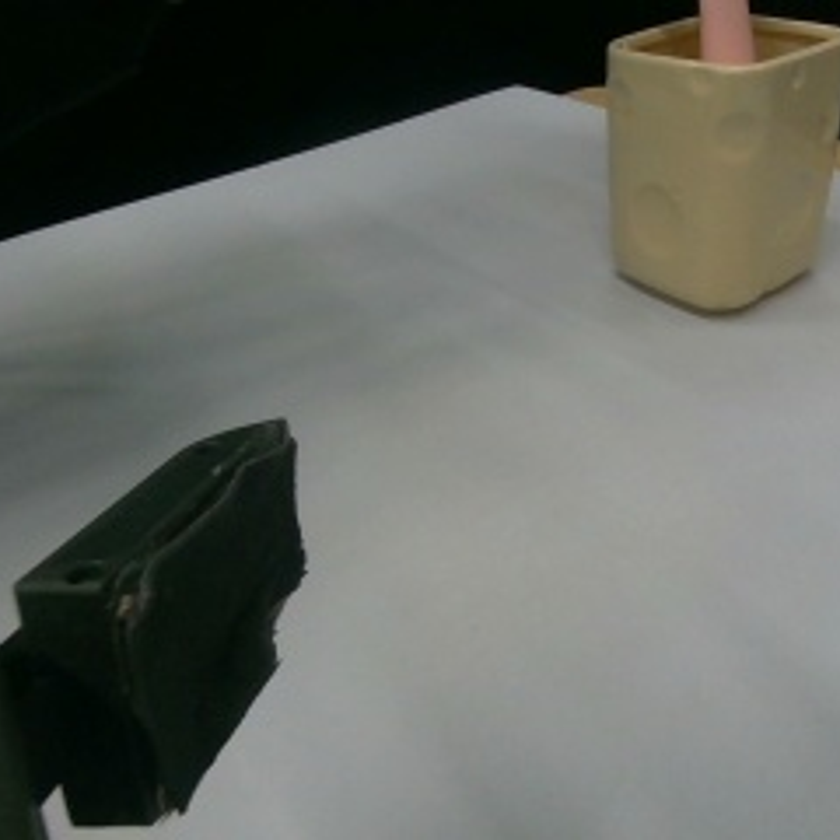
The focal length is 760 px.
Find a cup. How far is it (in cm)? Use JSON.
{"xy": [726, 159], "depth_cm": 29.8}
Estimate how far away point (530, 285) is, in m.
0.387
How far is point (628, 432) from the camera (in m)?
0.289
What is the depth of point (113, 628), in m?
0.064
